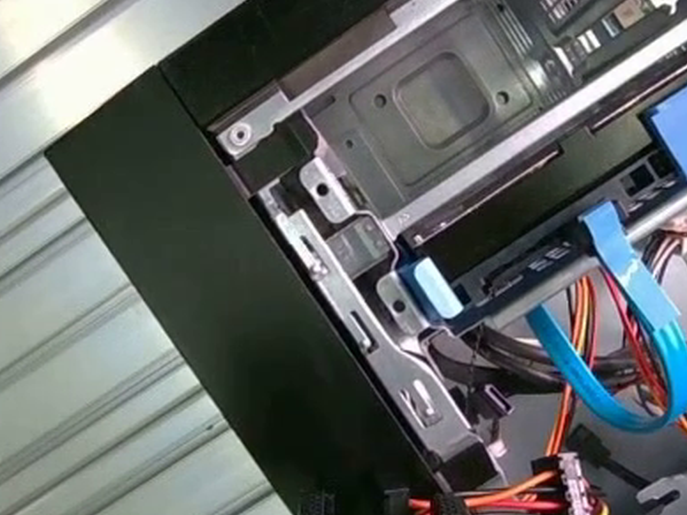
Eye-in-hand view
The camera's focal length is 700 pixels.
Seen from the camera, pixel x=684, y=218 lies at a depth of 315 mm.
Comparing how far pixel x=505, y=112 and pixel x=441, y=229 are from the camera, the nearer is pixel x=441, y=229.
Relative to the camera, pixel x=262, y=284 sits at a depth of 167 mm.
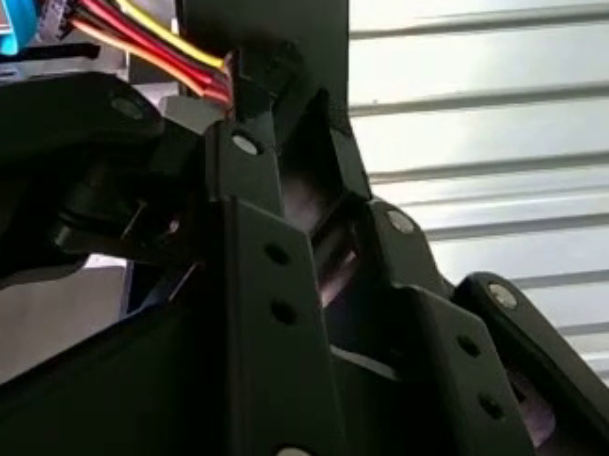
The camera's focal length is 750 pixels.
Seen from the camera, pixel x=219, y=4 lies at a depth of 151 mm.
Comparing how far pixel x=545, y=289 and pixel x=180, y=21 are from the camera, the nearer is pixel x=180, y=21.
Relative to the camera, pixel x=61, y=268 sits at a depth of 107 mm.
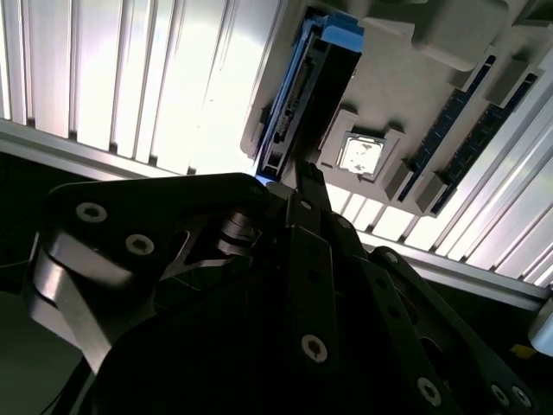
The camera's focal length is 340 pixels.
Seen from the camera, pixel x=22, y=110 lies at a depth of 320 mm.
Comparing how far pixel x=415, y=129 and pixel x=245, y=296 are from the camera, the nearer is pixel x=245, y=296.
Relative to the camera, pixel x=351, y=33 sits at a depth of 130 mm.
